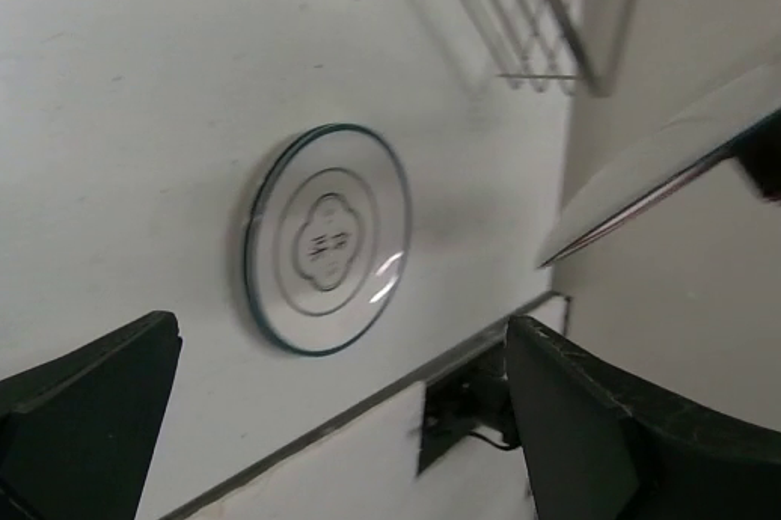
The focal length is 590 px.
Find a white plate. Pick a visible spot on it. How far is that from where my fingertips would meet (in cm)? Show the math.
Where the fingertips would meet: at (338, 327), depth ≈ 14.9 cm
White plate: at (329, 231), depth ≈ 47.3 cm
Ahead = object depth - fingertip depth = 47.3 - 14.9 = 32.4 cm
Right of the fingertips ≈ -1.8 cm
Down from the fingertips ≈ -4.0 cm
Distance = √(ahead² + right² + down²) = √(32.4² + (-1.8)² + (-4.0)²) = 32.7 cm
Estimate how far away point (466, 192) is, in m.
0.641
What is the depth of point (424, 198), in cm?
57.9
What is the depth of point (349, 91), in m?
0.465
